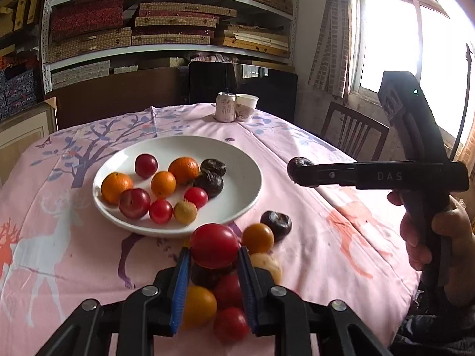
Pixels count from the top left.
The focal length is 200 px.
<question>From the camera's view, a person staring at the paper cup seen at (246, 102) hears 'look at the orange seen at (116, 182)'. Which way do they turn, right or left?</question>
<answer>left</answer>
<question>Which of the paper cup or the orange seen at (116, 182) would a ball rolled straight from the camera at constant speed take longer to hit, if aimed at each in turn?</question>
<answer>the paper cup</answer>
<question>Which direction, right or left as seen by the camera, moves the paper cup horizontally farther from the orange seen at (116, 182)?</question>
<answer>right</answer>
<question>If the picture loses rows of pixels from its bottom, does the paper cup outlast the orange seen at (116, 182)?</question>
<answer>yes</answer>
